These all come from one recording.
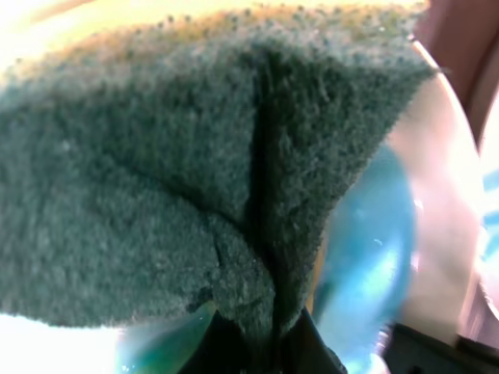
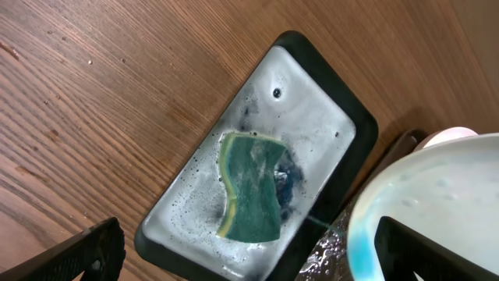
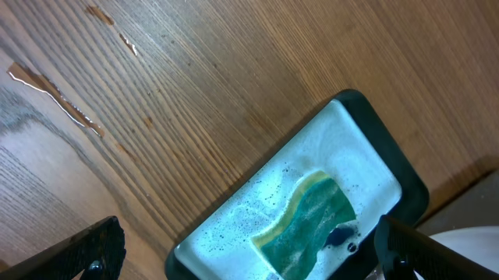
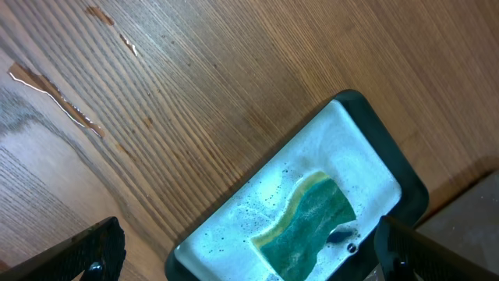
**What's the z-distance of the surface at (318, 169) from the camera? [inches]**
11.9

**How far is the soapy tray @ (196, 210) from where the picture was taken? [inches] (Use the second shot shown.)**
10.7

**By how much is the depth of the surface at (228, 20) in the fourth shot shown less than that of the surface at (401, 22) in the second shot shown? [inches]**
4.7

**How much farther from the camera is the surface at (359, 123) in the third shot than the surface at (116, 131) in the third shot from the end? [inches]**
2.7

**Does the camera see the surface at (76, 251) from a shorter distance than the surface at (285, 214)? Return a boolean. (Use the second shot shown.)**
True

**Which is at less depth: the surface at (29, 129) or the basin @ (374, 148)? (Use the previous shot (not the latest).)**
surface at (29, 129)

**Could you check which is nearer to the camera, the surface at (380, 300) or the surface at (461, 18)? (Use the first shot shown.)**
surface at (461, 18)

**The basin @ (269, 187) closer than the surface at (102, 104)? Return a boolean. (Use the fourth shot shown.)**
False

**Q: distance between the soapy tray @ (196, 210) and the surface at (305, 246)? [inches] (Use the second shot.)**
5.7

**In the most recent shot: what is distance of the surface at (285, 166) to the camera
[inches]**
11.5

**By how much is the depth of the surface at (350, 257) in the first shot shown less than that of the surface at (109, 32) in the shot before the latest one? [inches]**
4.8

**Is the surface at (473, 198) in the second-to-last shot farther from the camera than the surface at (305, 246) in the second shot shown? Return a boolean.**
True

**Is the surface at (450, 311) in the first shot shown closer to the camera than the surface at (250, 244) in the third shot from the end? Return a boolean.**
True

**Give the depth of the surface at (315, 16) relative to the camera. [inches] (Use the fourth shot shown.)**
11.6

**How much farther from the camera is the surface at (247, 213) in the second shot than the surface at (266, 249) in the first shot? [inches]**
7.2

